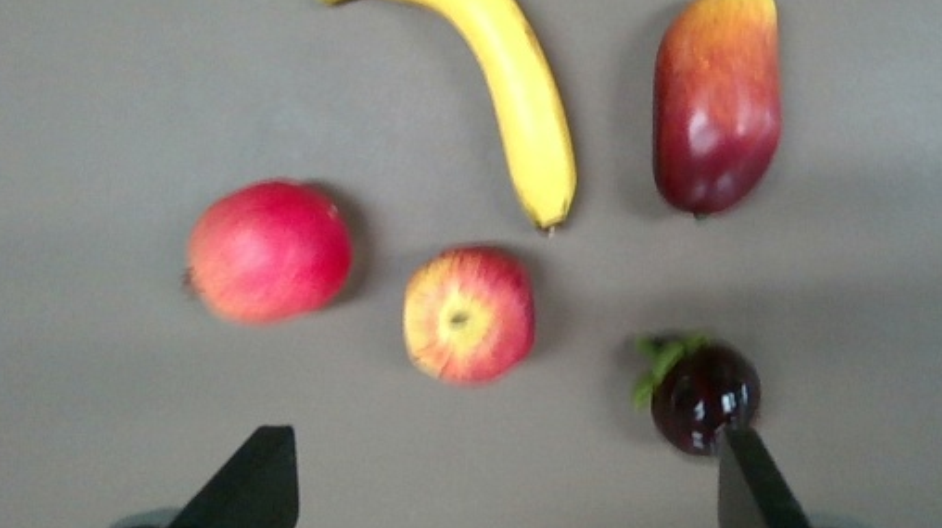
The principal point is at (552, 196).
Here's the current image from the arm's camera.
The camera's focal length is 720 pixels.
Identify the apple and give its position relative to the camera as x, y, z in centimetres, using the axes x right, y down, z forward. (-4.1, 5.9, 35.4)
how far is the long yellow banana from the camera along each axis (x right, y down, z forward)? give three numbers in centimetres. (-3.6, -7.1, 37.5)
